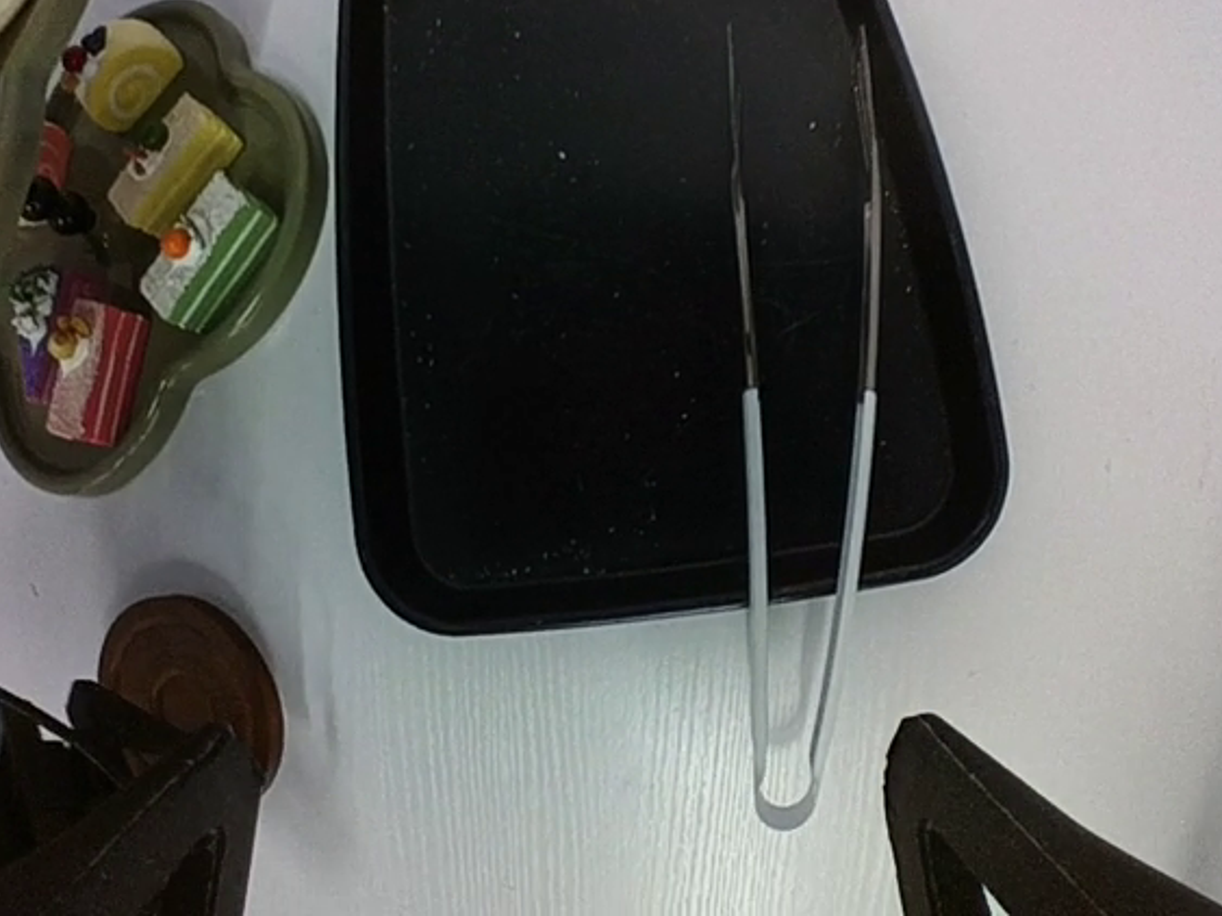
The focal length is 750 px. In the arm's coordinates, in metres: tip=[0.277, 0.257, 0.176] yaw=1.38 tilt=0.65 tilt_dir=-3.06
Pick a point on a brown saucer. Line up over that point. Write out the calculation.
Brown saucer: at (172, 656)
Going straight down, the gripper lands at: (665, 619)
Offset right in the image ≈ -0.225 m
Offset up in the image ≈ -0.031 m
Image right, in the arm's axes = (cos(yaw), sin(yaw)) = (cos(1.38), sin(1.38)) = (0.190, 0.982)
Image up, in the arm's axes = (-sin(yaw), cos(yaw)) = (-0.982, 0.190)
Move = offset right × image right + offset up × image up = -0.225 × (0.190, 0.982) + (-0.031) × (-0.982, 0.190) = (-0.012, -0.227) m
Target = tip + move = (0.277, 0.257) + (-0.012, -0.227) = (0.265, 0.030) m
Distance to move = √((-0.012)² + (-0.227)²) = 0.227 m
Lined up already (within 0.02 m)? 0.227 ≥ 0.02, so no
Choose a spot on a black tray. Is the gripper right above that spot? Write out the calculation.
Black tray: at (539, 296)
Going straight down, the gripper lands at: (665, 619)
Offset right in the image ≈ -0.048 m
Offset up in the image ≈ 0.124 m
Image right, in the arm's axes = (cos(yaw), sin(yaw)) = (cos(1.38), sin(1.38)) = (0.190, 0.982)
Image up, in the arm's axes = (-sin(yaw), cos(yaw)) = (-0.982, 0.190)
Move = offset right × image right + offset up × image up = -0.048 × (0.190, 0.982) + 0.124 × (-0.982, 0.190) = (-0.131, -0.024) m
Target = tip + move = (0.277, 0.257) + (-0.131, -0.024) = (0.146, 0.233) m
Distance to move = √((-0.131)² + (-0.024)²) = 0.133 m
Lined up (within 0.02 m)? 0.133 ≥ 0.02, so no
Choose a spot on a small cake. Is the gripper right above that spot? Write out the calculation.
Small cake: at (163, 176)
Going straight down, the gripper lands at: (665, 619)
Offset right in the image ≈ -0.222 m
Offset up in the image ≈ 0.191 m
Image right, in the arm's axes = (cos(yaw), sin(yaw)) = (cos(1.38), sin(1.38)) = (0.190, 0.982)
Image up, in the arm's axes = (-sin(yaw), cos(yaw)) = (-0.982, 0.190)
Move = offset right × image right + offset up × image up = -0.222 × (0.190, 0.982) + 0.191 × (-0.982, 0.190) = (-0.230, -0.182) m
Target = tip + move = (0.277, 0.257) + (-0.230, -0.182) = (0.047, 0.075) m
Distance to move = √((-0.230)² + (-0.182)²) = 0.293 m
Lined up (within 0.02 m)? 0.293 ≥ 0.02, so no
